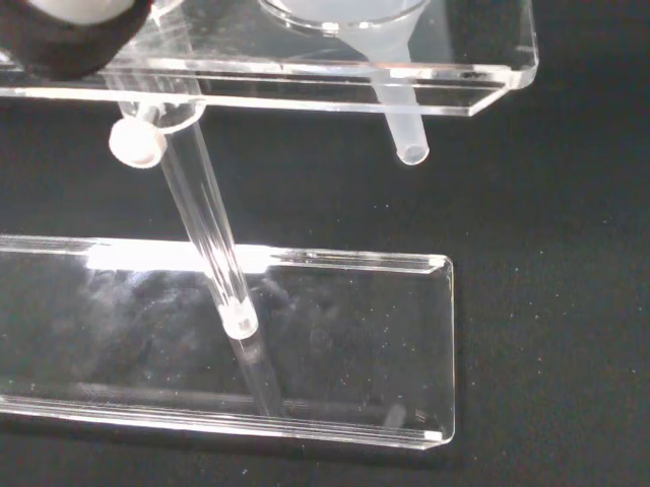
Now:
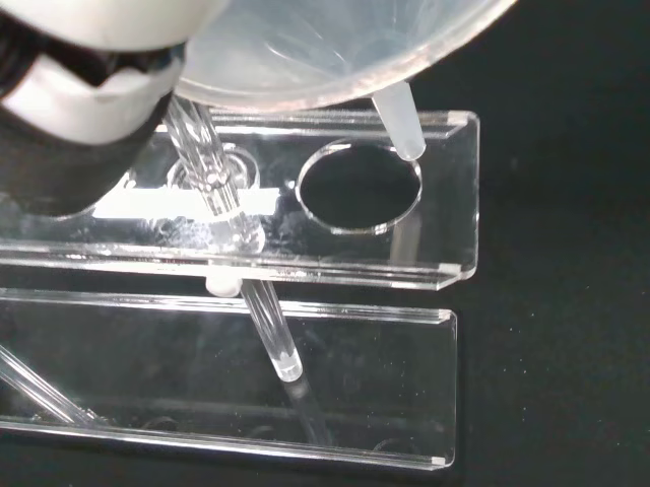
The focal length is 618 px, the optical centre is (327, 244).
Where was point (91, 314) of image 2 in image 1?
out of view
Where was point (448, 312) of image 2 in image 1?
[441, 259]
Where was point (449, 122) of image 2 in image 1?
out of view
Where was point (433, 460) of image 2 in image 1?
[426, 435]
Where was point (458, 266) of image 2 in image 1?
[507, 68]
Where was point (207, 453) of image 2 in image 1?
[127, 430]
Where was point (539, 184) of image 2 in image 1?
[546, 118]
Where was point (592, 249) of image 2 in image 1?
[613, 188]
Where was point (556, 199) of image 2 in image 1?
[566, 134]
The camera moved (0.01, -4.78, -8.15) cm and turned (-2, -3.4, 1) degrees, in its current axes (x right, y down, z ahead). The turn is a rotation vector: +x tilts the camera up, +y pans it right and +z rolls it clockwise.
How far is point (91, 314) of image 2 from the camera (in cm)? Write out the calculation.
Same point in image 1: out of view, so can't triangulate
Estimated depth ~ 42.5 cm
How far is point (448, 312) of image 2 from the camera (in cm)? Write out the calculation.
Same point in image 1: (441, 259)
Lens distortion: small
Without the rotation = (441, 259) rotated by (2, 3.4, -1) degrees = (479, 235)
Parallax in y = 235 - 312 = -77 px
Pixels from centre = 235 - 244 = -9 px
Depth = (focal length * move down - pixels from centre * move ahead) / parallax = (618 * (-4.78) - (-9) * (-8.15)) / (-77) = (-2954.04 - 73.35) / (-77) = -3027.39 / (-77) = 39.3 cm
